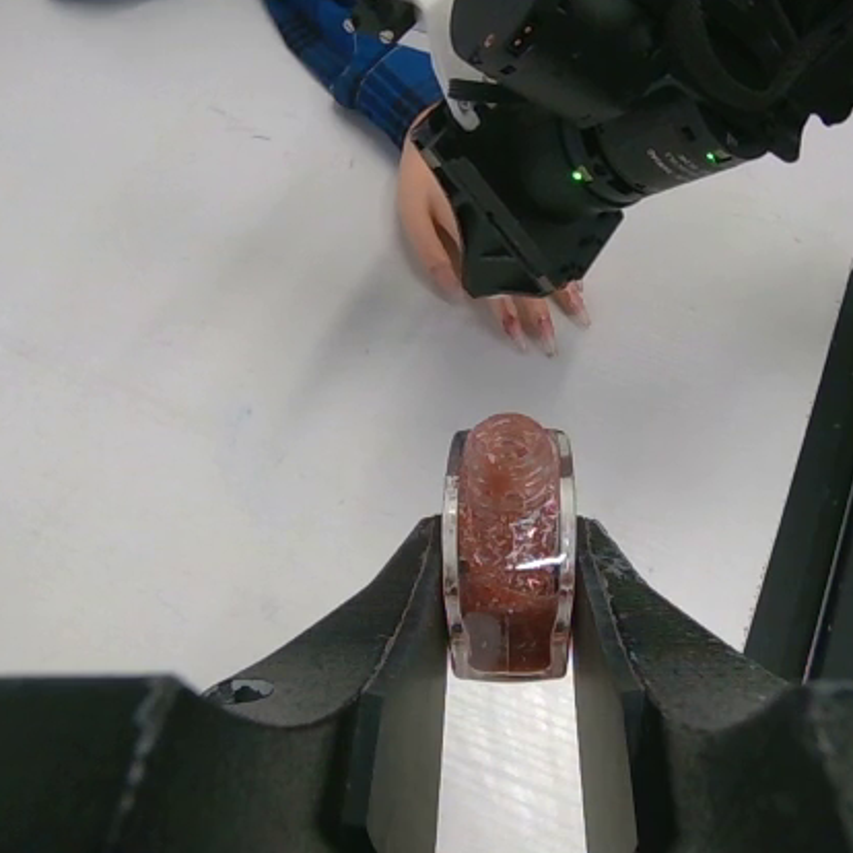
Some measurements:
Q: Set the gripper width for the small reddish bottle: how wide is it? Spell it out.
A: Two centimetres
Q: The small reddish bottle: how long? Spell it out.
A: Four centimetres
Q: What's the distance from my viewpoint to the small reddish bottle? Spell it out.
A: Thirteen centimetres
